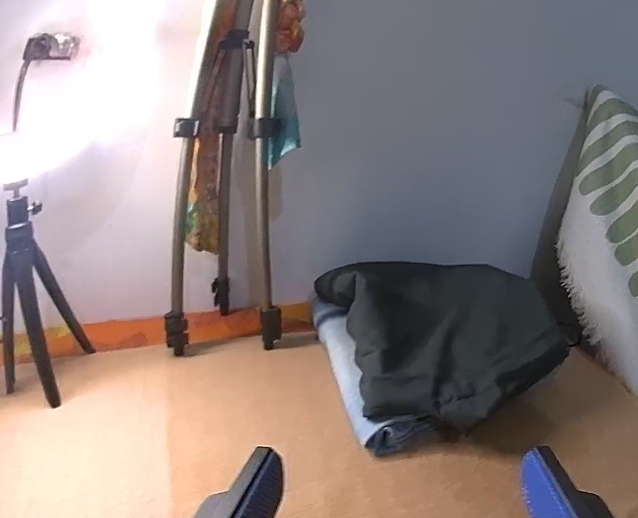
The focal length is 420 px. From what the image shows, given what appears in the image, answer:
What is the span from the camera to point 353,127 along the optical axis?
1.665 ft

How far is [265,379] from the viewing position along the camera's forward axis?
0.419 metres

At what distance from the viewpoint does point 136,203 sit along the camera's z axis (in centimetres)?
46.4

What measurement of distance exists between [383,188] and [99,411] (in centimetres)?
42.4

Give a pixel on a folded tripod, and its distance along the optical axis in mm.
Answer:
[225, 160], 458 mm

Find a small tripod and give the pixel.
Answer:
(26,312)

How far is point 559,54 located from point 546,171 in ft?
0.648

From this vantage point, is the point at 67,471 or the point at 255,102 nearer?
the point at 67,471

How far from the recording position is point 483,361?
36.3 centimetres

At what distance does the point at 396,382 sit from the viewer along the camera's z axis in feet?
1.111

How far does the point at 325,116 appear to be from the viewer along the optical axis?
0.494 m

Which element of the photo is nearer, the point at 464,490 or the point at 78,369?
the point at 464,490

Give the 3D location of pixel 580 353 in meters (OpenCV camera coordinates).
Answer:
(0.380, 0.128, 0.521)

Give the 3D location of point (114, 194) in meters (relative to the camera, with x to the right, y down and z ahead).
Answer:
(-0.240, -0.083, 0.452)

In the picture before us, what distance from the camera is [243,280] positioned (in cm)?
54.5

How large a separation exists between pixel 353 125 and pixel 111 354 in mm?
389

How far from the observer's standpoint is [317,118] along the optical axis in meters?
0.493

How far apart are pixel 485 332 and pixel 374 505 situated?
0.209m
